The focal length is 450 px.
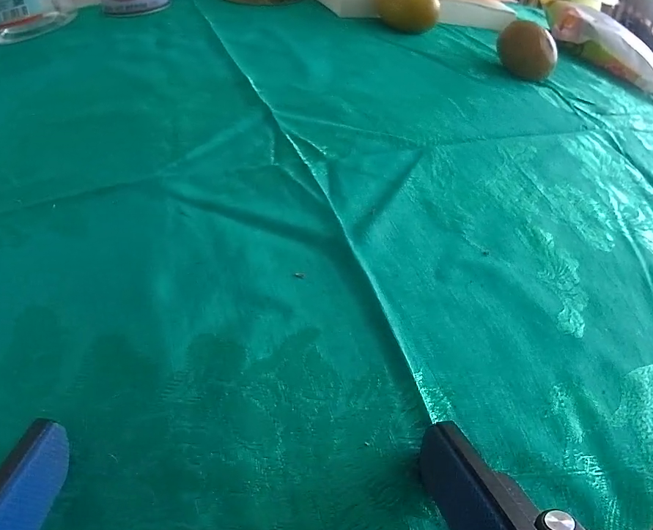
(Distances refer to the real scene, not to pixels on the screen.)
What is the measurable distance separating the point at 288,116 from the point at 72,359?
0.154 metres

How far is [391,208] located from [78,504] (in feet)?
0.494

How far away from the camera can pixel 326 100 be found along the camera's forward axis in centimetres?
23.3

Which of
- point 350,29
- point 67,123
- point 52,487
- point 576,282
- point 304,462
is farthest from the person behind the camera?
point 350,29

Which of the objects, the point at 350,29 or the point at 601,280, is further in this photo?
the point at 350,29

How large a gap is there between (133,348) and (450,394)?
0.095m

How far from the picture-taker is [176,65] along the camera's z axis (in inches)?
9.81

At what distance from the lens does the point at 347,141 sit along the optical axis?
208 millimetres

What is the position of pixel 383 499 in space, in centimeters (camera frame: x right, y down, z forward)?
(1.7, 5.9, 10.5)

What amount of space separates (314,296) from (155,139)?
112 millimetres

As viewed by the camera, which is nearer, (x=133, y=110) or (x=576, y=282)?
(x=576, y=282)

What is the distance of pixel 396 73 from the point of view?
27.3 cm

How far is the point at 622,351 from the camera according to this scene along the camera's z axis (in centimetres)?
15.0

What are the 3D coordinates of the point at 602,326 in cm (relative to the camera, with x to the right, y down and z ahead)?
(11.2, 2.2, 15.6)

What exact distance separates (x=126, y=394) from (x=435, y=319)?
9.9cm

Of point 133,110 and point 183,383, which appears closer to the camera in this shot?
point 183,383

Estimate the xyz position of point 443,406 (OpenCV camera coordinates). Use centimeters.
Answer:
(3.5, 4.0, 12.5)

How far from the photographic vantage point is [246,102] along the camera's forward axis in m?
0.222

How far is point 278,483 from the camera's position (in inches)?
4.09

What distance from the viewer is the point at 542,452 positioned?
119mm

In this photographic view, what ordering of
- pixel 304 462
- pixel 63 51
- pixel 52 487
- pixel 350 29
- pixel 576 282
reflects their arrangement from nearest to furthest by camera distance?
pixel 52 487
pixel 304 462
pixel 576 282
pixel 63 51
pixel 350 29

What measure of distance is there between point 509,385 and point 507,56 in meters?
0.271

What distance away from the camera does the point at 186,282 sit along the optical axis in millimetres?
142
